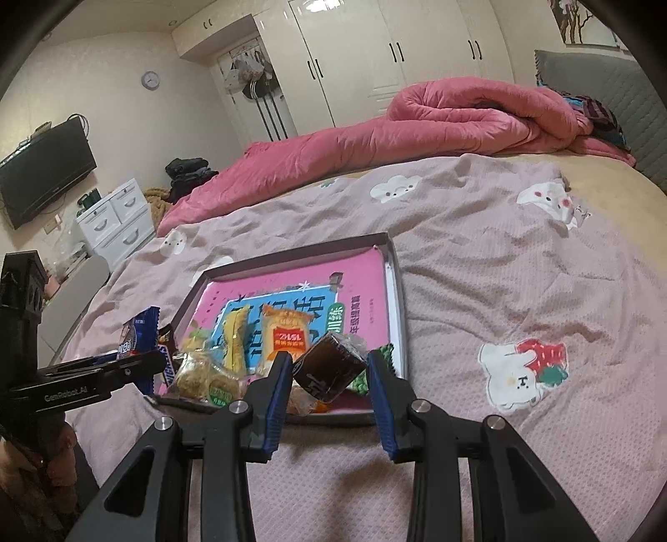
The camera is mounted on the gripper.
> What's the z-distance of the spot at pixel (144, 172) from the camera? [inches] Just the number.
62.6
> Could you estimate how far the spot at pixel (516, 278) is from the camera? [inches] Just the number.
8.6
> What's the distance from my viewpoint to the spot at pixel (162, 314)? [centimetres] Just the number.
37.3
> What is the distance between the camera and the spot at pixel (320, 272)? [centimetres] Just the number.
34.0
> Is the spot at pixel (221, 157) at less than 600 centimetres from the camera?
Yes
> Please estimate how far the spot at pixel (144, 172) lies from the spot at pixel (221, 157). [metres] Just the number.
1.203
